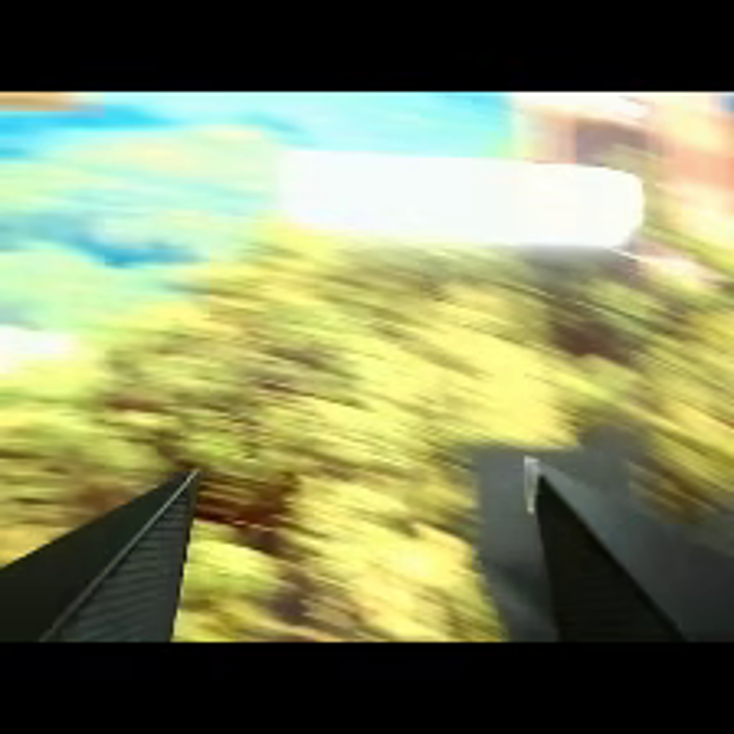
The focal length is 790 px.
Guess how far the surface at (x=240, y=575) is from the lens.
roughly 38.8 centimetres
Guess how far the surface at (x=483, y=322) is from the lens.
roughly 42.6 centimetres
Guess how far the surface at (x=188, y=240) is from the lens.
roughly 41.1 centimetres
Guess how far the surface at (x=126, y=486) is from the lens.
roughly 38.8 centimetres
